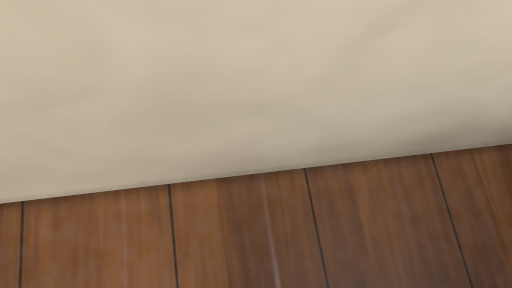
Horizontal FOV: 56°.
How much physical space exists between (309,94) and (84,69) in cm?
46.3

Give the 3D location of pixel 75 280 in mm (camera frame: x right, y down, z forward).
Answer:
(-496, 375, 1318)

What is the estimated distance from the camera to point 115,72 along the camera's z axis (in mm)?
846

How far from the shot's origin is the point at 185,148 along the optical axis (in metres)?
1.21

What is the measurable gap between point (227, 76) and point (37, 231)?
813 mm

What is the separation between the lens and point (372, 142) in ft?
4.51

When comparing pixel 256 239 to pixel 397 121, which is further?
pixel 256 239

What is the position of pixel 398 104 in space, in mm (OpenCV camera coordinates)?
(344, -95, 1156)

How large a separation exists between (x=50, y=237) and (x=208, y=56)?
32.67 inches

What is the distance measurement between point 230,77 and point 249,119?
0.669 ft

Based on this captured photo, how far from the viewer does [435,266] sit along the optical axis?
55.43 inches

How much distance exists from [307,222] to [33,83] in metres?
0.87

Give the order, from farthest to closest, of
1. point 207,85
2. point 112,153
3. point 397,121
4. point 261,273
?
point 261,273, point 397,121, point 112,153, point 207,85

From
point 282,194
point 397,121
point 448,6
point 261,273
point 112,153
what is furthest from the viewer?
point 282,194

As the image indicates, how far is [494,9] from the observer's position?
0.84 m

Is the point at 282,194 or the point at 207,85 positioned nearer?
the point at 207,85

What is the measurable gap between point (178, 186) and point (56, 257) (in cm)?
38.9

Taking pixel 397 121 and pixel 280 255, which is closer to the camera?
pixel 397 121

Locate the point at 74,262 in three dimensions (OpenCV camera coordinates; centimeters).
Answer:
(-50.6, 33.0, 133.6)

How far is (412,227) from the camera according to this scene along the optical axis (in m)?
1.45

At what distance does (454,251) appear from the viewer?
1.43 meters

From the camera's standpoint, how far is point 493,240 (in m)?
1.45

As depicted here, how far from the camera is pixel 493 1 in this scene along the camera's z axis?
818 millimetres
